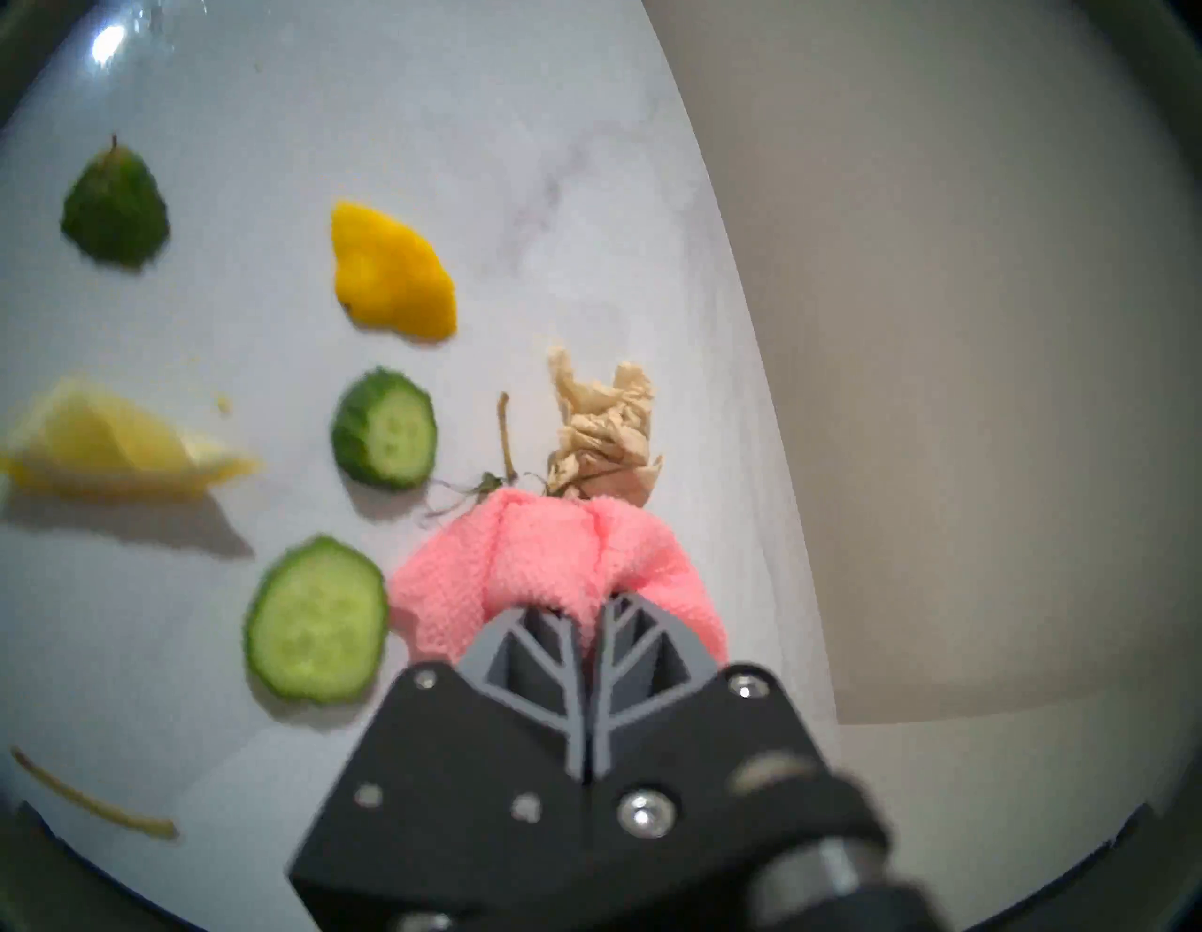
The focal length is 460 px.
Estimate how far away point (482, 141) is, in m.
0.163
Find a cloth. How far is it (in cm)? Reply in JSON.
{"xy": [523, 548], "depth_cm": 10.7}
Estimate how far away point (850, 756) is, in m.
0.947
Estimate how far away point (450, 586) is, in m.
0.107
